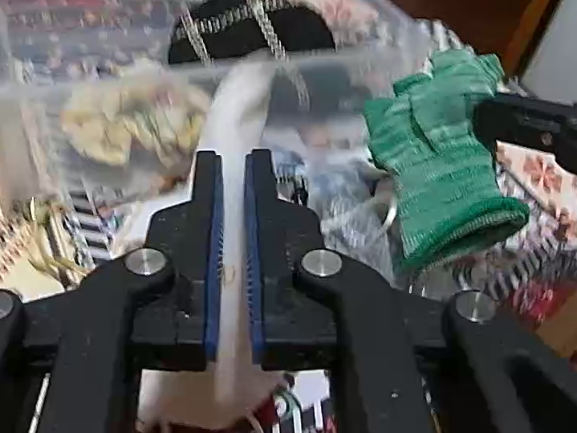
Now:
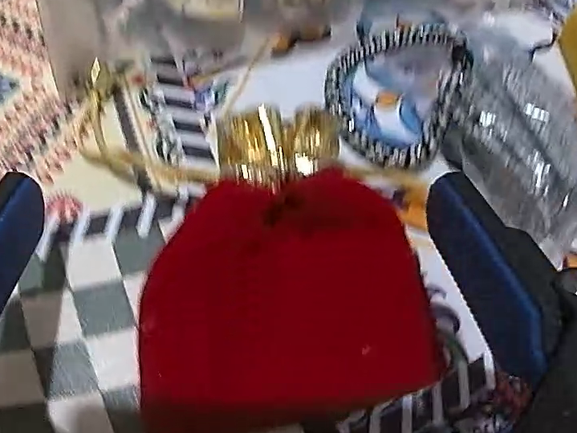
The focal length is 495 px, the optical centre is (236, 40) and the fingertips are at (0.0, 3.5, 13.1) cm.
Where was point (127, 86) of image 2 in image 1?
[53, 213]
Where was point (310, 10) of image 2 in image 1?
[183, 158]
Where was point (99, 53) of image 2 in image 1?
[32, 189]
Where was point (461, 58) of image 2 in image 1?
[299, 196]
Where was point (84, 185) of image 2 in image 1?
[25, 282]
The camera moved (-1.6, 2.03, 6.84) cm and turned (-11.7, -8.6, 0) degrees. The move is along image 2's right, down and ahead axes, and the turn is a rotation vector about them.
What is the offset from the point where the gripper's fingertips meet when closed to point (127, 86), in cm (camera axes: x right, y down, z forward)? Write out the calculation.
Same point in image 1: (53, 213)
Lens distortion: too large to triangulate
Depth ≈ 17.2 cm
Right of the camera = (x - centre x) · depth / focal length = (127 - 236) · 17.2 / 495 = -3.8 cm
Down from the camera = (y - centre y) · depth / focal length = (86 - 40) · 17.2 / 495 = 1.6 cm
Offset = (right, down, depth) - fingertips = (-3.8, 1.6, 17.2) - (0.0, 3.5, 13.1) = (-3.8, -1.9, 4.1) cm
Between the fingers? no
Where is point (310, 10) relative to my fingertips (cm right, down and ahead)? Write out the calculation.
Same point in image 1: (183, 158)
Lens distortion: small
With the camera's turn undone = (183, 158) rotated by (11.7, 8.6, 0) degrees = (258, 54)
Shift in x = 258 - 310 = -52 px
Pixels from centre = 258 - 236 = 22 px
Depth = (focal length · move right - pixels from centre · move ahead) / shift = (495 · (-1.6) - 22 · 6.84) / (-52) = (-792 - 150.48) / (-52) = -942.48 / (-52) = 18.1 cm
Right of the camera = (x - centre x) · depth / focal length = (310 - 236) · 18.1 / 495 = 2.7 cm
Down from the camera = (y - centre y) · depth / focal length = (10 - 40) · 18.1 / 495 = -1.1 cm
Offset = (right, down, depth) - fingertips = (2.7, -1.1, 18.1) - (0.0, 3.5, 13.1) = (2.7, -4.6, 5.0) cm
Between the fingers? no
